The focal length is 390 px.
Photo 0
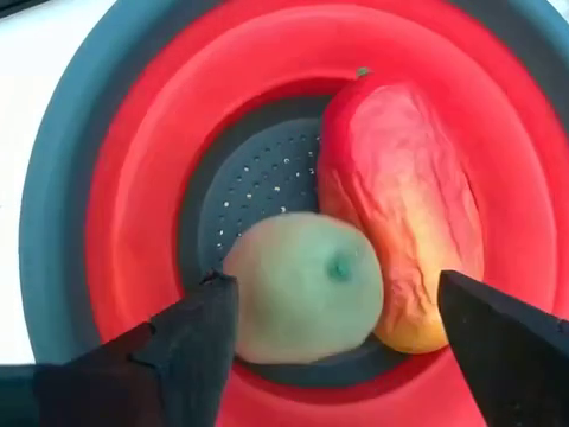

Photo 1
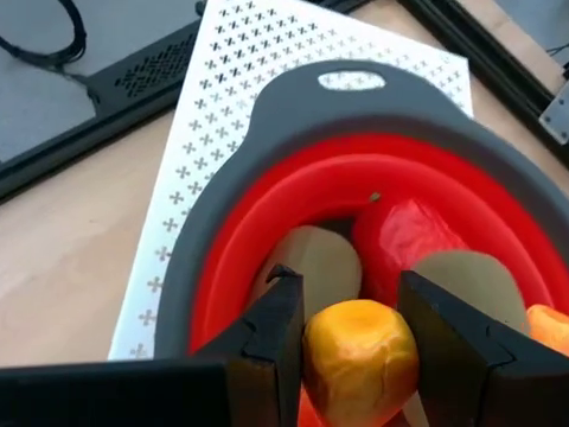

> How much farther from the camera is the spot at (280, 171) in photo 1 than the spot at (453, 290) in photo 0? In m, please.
0.068 m
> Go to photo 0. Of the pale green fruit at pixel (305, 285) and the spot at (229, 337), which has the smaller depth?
The spot at (229, 337)
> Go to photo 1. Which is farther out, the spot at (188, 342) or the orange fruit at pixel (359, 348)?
The spot at (188, 342)
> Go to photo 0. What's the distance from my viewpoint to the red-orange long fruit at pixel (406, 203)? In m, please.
0.137 m
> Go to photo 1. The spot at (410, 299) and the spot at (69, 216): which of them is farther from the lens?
The spot at (69, 216)
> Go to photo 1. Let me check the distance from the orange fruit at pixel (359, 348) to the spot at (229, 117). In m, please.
0.187 m
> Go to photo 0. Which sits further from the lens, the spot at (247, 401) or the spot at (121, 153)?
The spot at (247, 401)
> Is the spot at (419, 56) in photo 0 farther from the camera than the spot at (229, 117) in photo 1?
No
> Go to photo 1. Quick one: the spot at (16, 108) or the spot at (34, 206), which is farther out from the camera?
The spot at (16, 108)
